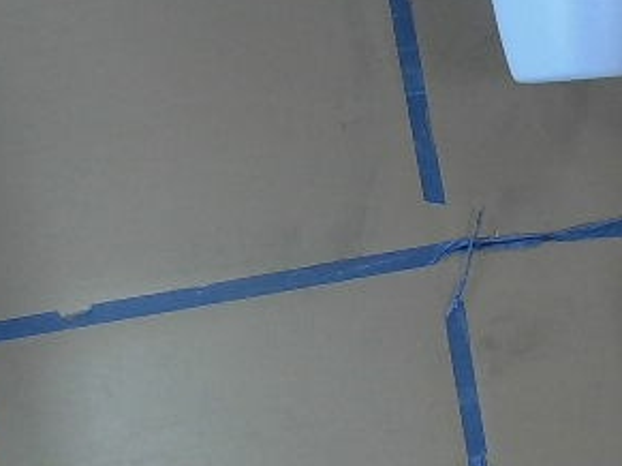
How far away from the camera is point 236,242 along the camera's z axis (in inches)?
18.96

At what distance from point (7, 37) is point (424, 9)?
197mm

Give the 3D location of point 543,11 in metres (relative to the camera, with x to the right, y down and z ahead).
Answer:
(0.096, -0.091, 0.410)

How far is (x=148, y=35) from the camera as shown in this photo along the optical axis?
48.2 cm

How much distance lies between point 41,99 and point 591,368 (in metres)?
0.29

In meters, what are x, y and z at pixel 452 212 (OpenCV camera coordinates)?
(0.067, -0.010, 0.472)

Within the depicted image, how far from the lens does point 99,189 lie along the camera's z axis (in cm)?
48.6

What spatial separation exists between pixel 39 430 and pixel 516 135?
27.2 cm

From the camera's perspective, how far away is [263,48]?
47.8cm

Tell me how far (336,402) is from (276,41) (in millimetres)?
175

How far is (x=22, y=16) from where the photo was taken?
48.7 centimetres

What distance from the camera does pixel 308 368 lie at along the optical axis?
481 mm

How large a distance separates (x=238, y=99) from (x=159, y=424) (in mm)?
162

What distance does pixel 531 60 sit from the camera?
0.42 m

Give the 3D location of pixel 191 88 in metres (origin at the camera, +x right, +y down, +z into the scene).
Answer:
(-0.056, -0.068, 0.481)

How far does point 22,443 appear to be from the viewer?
49.4 cm

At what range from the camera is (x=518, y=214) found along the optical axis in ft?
1.54

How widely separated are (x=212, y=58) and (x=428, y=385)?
0.19 metres
